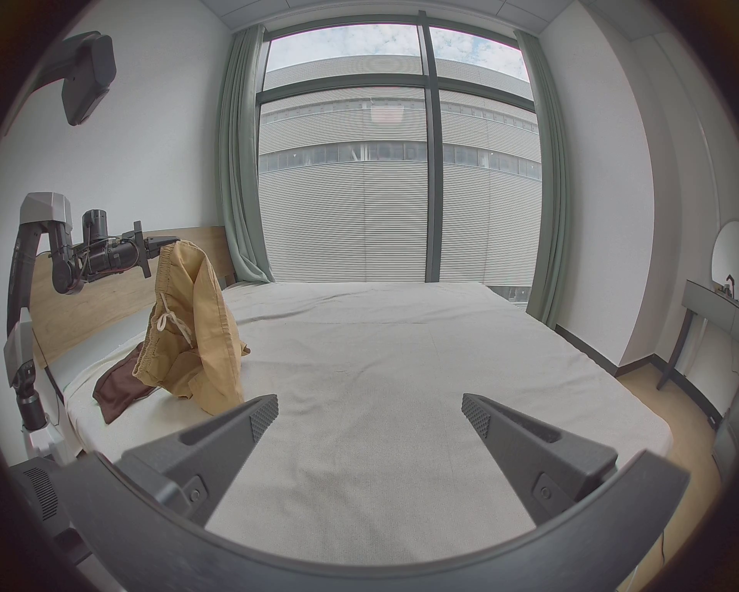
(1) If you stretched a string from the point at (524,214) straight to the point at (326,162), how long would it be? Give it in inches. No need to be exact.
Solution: 64 in
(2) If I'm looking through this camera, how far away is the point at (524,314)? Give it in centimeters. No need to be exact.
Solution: 83 cm
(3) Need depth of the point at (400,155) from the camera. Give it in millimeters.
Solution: 1313 mm
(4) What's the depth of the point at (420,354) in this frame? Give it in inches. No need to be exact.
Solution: 23 in
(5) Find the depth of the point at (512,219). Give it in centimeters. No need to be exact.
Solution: 131 cm
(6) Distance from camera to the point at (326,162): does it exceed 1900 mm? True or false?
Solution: false
